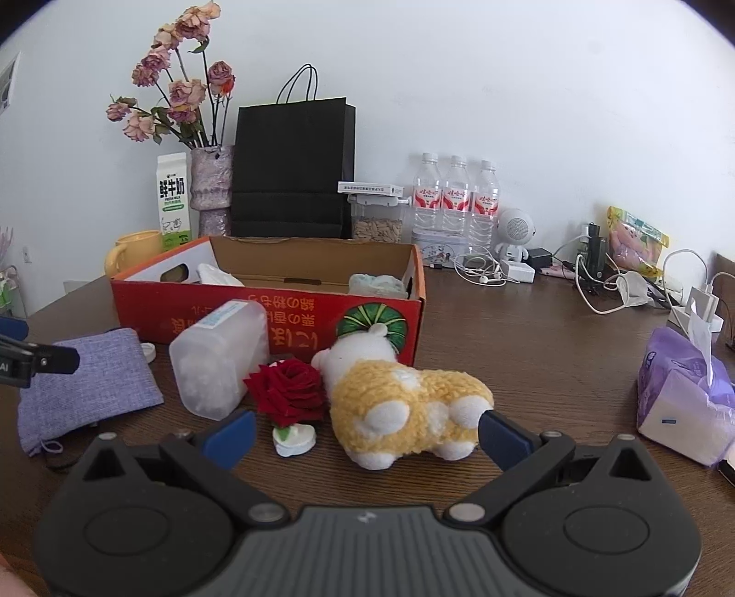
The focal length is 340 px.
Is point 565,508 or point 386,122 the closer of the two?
point 565,508

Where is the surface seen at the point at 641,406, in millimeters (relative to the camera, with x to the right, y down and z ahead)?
(250, 69, 233)

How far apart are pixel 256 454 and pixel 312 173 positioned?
0.58m

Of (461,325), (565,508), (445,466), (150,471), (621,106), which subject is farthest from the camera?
(621,106)

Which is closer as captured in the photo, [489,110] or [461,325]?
[461,325]

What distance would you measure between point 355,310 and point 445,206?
0.50 m

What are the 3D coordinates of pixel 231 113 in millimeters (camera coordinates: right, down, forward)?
(-342, -546, 679)

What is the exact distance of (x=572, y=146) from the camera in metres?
0.60

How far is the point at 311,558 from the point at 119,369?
0.28 metres

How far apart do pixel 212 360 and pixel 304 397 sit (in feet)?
0.21

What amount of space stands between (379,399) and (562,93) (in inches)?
32.36

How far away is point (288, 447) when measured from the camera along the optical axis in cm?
20.3

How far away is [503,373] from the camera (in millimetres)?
313

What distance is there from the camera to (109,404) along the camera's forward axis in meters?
0.20

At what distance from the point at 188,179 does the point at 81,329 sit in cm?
47.8

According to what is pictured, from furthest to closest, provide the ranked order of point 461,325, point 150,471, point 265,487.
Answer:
point 461,325 > point 265,487 > point 150,471

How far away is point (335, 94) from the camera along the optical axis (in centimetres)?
63.9

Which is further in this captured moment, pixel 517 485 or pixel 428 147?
pixel 428 147

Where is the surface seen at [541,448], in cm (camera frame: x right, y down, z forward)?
(4.6, 3.1, 7.9)

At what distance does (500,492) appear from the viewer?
2.42 inches

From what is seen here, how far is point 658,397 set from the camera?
0.657 feet

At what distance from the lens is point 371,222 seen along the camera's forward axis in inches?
25.36

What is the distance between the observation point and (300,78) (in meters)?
0.62
